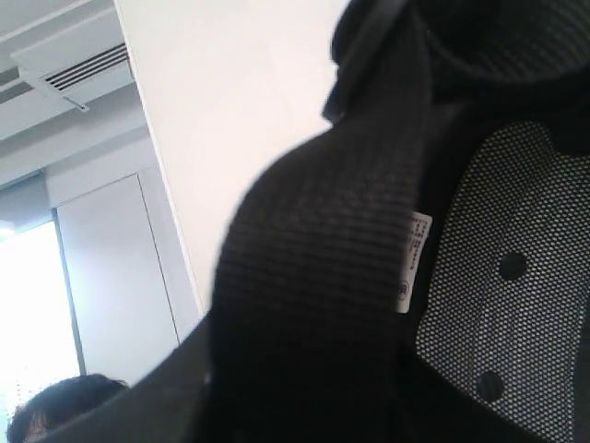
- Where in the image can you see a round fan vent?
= No round fan vent in view.
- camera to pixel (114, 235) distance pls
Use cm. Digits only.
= 285
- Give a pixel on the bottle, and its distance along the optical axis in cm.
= Not in frame.
